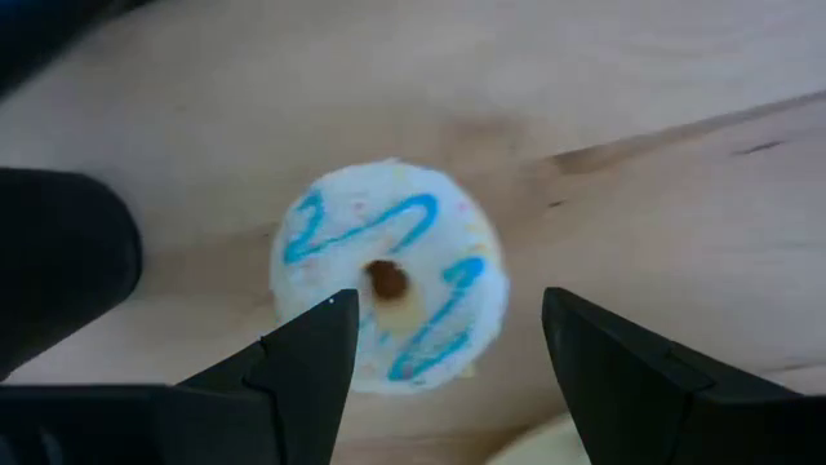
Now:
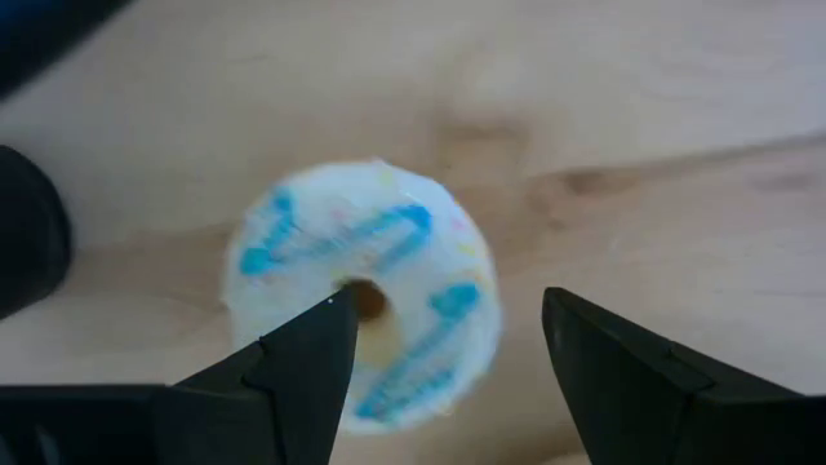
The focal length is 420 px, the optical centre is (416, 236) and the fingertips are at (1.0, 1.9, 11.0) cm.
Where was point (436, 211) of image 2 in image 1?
[443, 198]
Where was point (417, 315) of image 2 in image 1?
[433, 288]
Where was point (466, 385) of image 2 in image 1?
[482, 345]
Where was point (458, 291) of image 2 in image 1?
[467, 265]
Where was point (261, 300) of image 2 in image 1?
[302, 285]
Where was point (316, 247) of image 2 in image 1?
[344, 236]
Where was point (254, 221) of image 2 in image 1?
[292, 219]
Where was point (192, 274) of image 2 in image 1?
[243, 271]
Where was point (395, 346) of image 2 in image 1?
[417, 316]
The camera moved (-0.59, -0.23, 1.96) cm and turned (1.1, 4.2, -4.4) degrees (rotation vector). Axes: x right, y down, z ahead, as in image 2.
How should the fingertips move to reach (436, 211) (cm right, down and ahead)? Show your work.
In image 1: (443, 198)
Lens distortion: small
With the camera's turn undone = (443, 198) rotated by (-1.1, -4.2, 4.4) degrees = (415, 207)
Disparity in x = 415 - 436 = -21 px
Pixels from centre = 415 - 416 = -1 px
Depth = (focal length * move right - pixels from centre * move ahead) / disparity = (420 * (-0.59) - (-1) * 1.96) / (-21) = (-247.8 - (-1.96)) / (-21) = -245.84 / (-21) = 11.7 cm
Right of the camera = (x - centre x) * depth / focal length = (436 - 416) * 11.7 / 420 = 0.6 cm
Down from the camera = (y - centre y) * depth / focal length = (211 - 236) * 11.7 / 420 = -0.7 cm
Offset = (right, down, depth) - fingertips = (0.6, -0.7, 11.7) - (1.0, 1.9, 11.0) = (-0.4, -2.6, 0.7) cm
Between the fingers? no
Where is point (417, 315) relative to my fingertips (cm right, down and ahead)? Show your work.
In image 1: (433, 288)
Lens distortion: small
With the camera's turn undone = (433, 288) rotated by (-1.1, -4.2, 4.4) degrees = (398, 296)
Disparity in x = 398 - 417 = -19 px
Pixels from centre = 398 - 416 = -18 px
Depth = (focal length * move right - pixels from centre * move ahead) / disparity = (420 * (-0.59) - (-18) * 1.96) / (-19) = (-247.8 - (-35.28)) / (-19) = -212.52 / (-19) = 11.2 cm
Right of the camera = (x - centre x) * depth / focal length = (417 - 416) * 11.2 / 420 = 0.0 cm
Down from the camera = (y - centre y) * depth / focal length = (315 - 236) * 11.2 / 420 = 2.1 cm
Offset = (right, down, depth) - fingertips = (0.0, 2.1, 11.2) - (1.0, 1.9, 11.0) = (-1.0, 0.2, 0.2) cm
Between the fingers? yes
